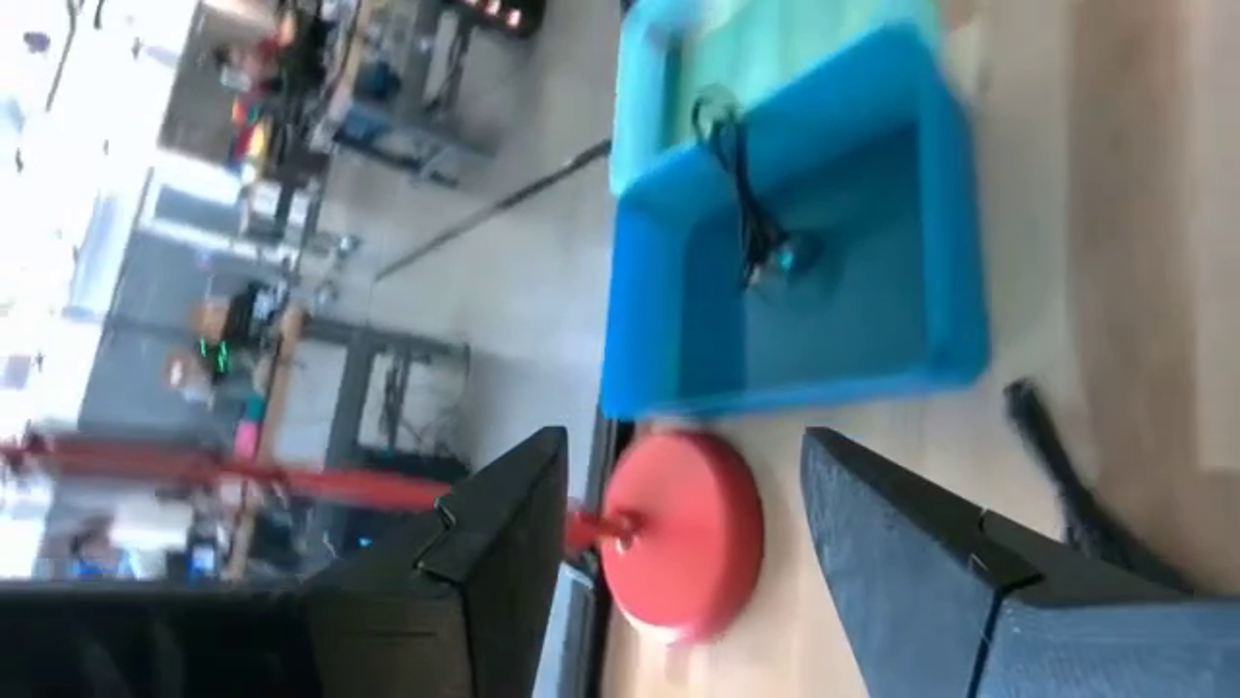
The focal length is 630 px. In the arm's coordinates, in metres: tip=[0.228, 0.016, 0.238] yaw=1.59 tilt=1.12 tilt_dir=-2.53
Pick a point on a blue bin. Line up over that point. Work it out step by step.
Blue bin: at (863, 332)
Going straight down, the gripper lands at: (1126, 590)
Gap right in the picture: about -0.083 m
Gap up in the picture: about 0.156 m
Picture right, in the arm's axes = (cos(yaw), sin(yaw)) = (cos(1.59), sin(1.59)) = (-0.019, 1.000)
Picture up, in the arm's axes = (-sin(yaw), cos(yaw)) = (-1.000, -0.019)
Move = gap right * picture right + gap up * picture up = -0.083 * (-0.019, 1.000) + 0.156 * (-1.000, -0.019) = (-0.154, -0.086) m
Goal = tip + move = (0.228, 0.016) + (-0.154, -0.086) = (0.074, -0.070) m
Length of the move = sqrt((-0.154)^2 + (-0.086)^2) = 0.176 m
Already lined up (within 0.02 m)? 0.176 >= 0.02, so no
